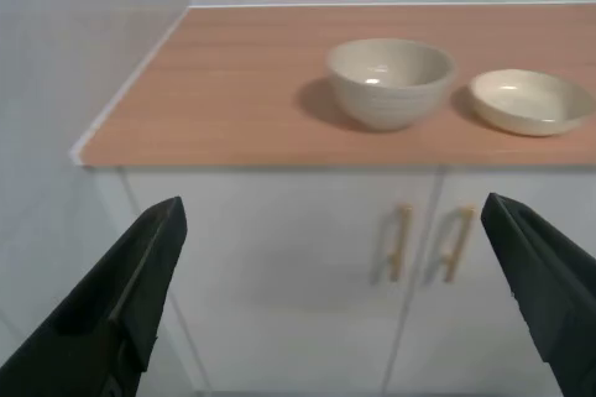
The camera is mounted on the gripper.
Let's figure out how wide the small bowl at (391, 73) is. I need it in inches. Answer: Around 4.8 inches
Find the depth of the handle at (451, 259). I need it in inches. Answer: Around 22.9 inches
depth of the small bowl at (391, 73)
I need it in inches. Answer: Around 20.6 inches
